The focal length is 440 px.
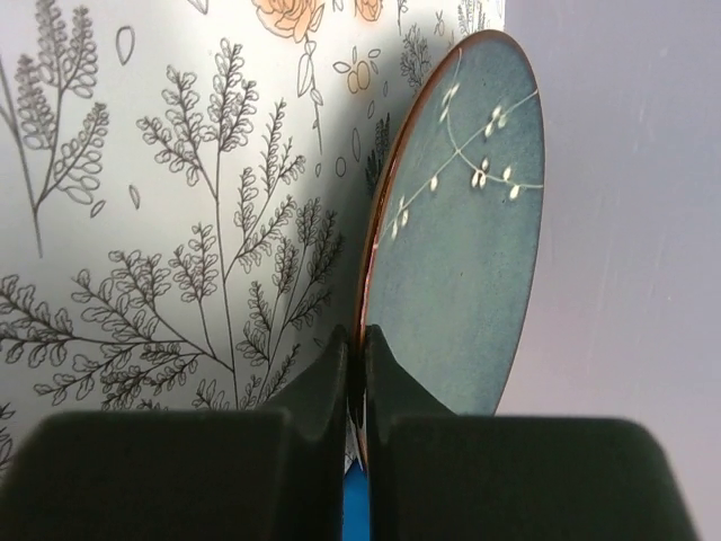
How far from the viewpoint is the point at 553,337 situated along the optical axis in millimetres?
340

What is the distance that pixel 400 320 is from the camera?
0.187m

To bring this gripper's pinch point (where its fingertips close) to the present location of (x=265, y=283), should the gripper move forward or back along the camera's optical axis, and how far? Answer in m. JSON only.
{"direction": "back", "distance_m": 0.020}

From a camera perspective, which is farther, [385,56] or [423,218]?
[423,218]

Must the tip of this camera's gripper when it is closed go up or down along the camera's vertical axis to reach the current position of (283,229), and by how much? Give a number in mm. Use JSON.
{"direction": "up", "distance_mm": 33}

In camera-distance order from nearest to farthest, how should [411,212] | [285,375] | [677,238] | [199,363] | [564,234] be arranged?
[199,363]
[285,375]
[411,212]
[677,238]
[564,234]

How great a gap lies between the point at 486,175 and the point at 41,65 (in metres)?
0.199

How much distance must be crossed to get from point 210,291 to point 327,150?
5.9 centimetres

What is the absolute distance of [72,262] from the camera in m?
0.085

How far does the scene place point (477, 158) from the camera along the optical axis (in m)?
0.218

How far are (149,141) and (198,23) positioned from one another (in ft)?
0.096

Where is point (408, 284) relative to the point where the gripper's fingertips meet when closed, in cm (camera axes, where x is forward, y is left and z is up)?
(3.8, -2.1, 1.5)

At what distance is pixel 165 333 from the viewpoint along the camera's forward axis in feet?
0.342

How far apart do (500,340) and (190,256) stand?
0.752 ft

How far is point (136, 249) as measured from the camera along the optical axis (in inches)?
3.73

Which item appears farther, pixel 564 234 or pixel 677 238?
pixel 564 234

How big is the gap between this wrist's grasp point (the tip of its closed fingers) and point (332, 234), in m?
0.034

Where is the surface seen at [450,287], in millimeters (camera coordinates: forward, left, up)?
(226, -46, -6)

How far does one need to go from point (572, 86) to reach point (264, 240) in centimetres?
23.7

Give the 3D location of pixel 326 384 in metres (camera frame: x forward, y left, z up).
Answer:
(0.092, 0.007, -0.023)

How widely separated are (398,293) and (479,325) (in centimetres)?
10.4

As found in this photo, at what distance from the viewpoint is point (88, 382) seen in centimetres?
9.1

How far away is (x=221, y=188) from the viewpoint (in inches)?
4.34

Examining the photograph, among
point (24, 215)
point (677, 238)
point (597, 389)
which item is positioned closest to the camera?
point (24, 215)

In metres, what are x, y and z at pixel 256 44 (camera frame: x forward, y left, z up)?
(0.111, 0.026, 0.058)

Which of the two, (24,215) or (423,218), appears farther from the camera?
(423,218)

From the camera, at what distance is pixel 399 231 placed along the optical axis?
0.557 ft
